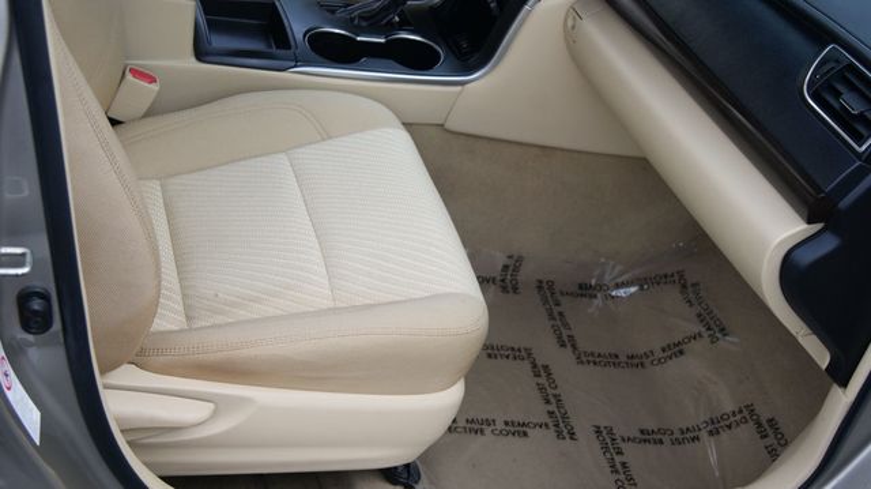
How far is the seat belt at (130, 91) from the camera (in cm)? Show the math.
Opposite edges: (142, 68), (118, 122)
Physical size ≈ 7.6 cm
Size in the image = √((142 - 118)² + (122 - 68)²) = 59 px
Focal length ≈ 1200 px
Distance = focal length · physical size / size in the image = 1200 · 7.6 / 59 = 154.6 cm
